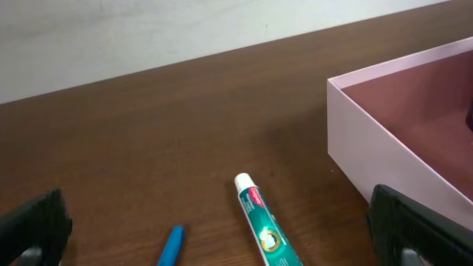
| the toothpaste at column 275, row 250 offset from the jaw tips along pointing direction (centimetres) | 8.9 |
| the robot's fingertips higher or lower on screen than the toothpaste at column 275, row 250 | higher |
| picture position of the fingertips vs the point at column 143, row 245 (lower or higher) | higher |
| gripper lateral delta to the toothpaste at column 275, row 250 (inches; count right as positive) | +1.7 |
